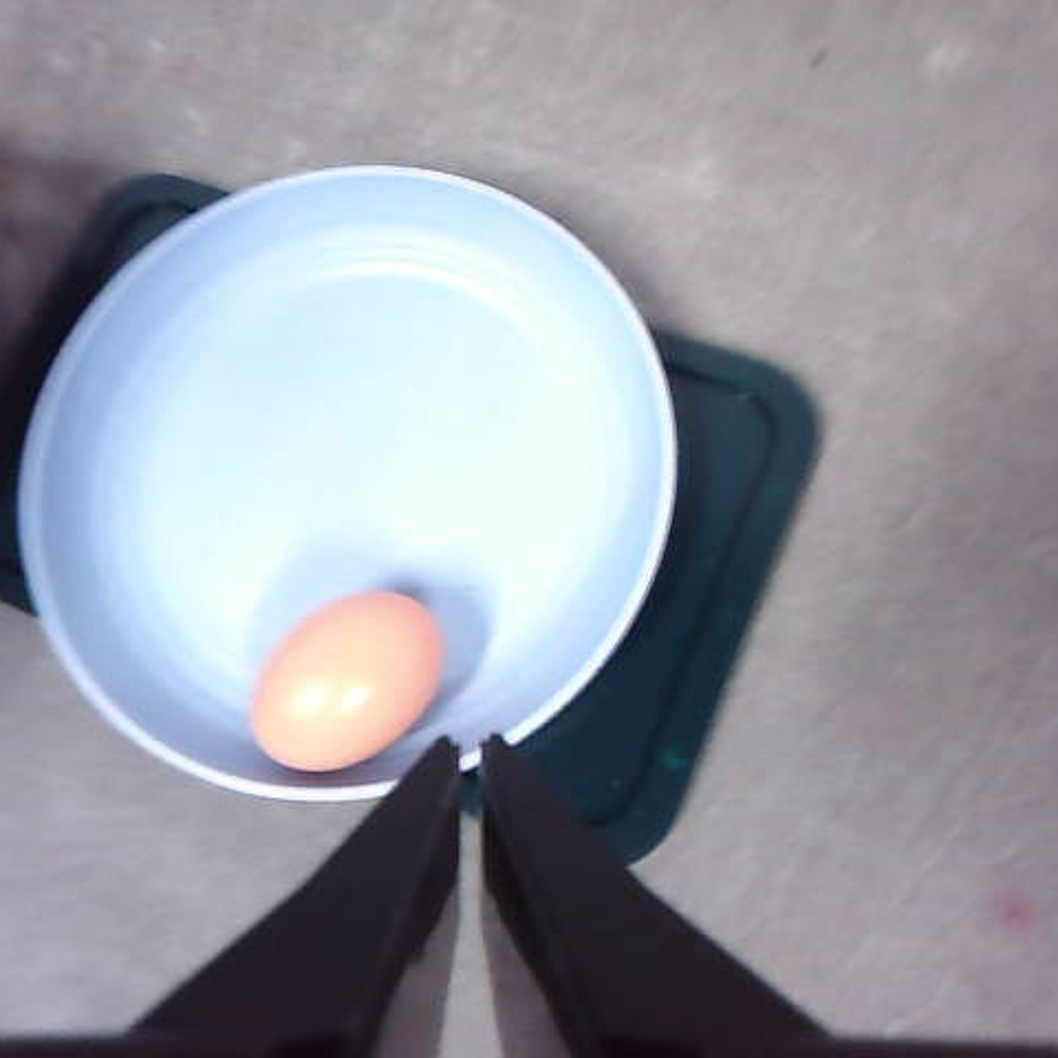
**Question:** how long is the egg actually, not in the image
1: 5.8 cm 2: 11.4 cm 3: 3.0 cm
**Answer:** 1: 5.8 cm

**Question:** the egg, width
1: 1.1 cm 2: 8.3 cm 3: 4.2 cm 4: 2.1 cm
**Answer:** 3: 4.2 cm

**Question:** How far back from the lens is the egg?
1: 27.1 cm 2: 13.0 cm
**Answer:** 1: 27.1 cm

